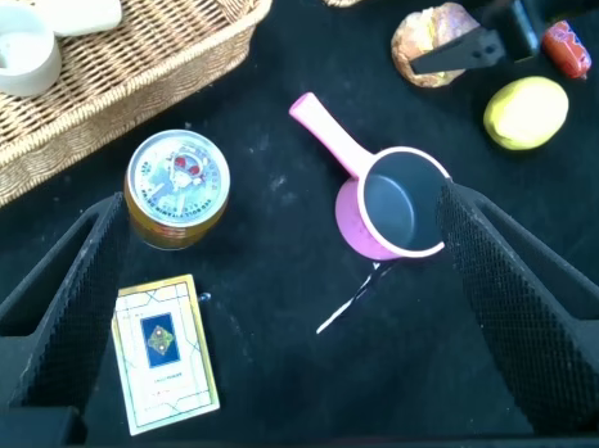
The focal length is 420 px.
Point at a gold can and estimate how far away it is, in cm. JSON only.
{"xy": [178, 179], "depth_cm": 24.5}
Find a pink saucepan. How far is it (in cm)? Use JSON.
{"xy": [390, 193], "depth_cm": 36.9}
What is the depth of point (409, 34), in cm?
37.6
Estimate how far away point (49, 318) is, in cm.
7.6
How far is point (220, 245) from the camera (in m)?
0.33
